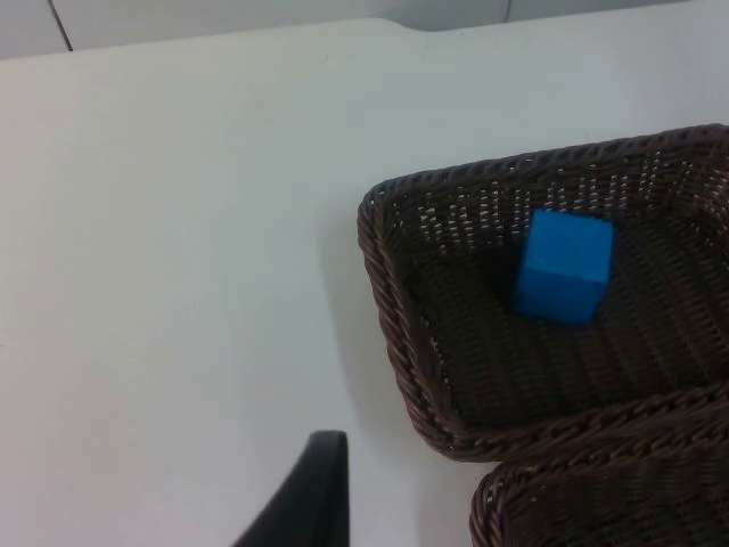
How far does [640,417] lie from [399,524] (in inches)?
5.86

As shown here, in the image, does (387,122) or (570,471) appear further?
(387,122)

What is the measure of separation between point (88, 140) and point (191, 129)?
0.080 metres

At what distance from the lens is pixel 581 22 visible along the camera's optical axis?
2.114 ft

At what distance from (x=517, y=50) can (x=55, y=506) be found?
50.7cm

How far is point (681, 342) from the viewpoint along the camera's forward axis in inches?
18.07

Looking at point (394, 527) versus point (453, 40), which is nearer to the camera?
point (394, 527)

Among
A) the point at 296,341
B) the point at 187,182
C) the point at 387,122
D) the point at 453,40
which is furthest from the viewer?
the point at 453,40

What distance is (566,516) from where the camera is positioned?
15.53 inches

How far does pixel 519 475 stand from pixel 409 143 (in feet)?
0.968

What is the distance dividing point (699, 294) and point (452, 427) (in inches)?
8.81

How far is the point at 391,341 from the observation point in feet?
1.296

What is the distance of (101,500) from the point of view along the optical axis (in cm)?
41.2

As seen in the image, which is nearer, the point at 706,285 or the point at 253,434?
the point at 253,434

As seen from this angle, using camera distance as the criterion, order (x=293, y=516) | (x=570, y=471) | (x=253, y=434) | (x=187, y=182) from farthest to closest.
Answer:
(x=187, y=182)
(x=253, y=434)
(x=570, y=471)
(x=293, y=516)

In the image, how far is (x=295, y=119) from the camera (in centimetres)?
57.3

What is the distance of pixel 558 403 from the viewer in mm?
434

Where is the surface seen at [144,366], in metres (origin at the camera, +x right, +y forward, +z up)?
(-0.146, 0.456, -0.052)

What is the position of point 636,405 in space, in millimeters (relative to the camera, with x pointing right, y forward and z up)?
(144, 381, -64)

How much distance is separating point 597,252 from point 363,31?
324 mm

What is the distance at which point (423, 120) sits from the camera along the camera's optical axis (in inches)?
22.70

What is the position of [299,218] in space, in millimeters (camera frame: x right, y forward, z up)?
(-53, 522, 51)

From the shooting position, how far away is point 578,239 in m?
0.434
